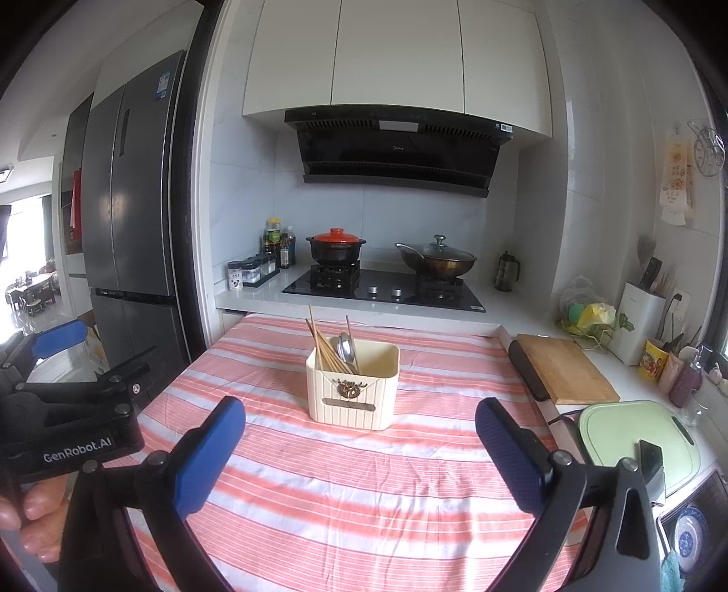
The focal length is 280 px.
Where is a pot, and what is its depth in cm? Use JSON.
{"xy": [335, 247], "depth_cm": 106.5}
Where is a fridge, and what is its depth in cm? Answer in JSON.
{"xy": [137, 241], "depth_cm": 85.3}
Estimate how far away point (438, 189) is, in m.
1.153
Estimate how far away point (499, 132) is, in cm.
78.0
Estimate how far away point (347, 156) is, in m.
1.087
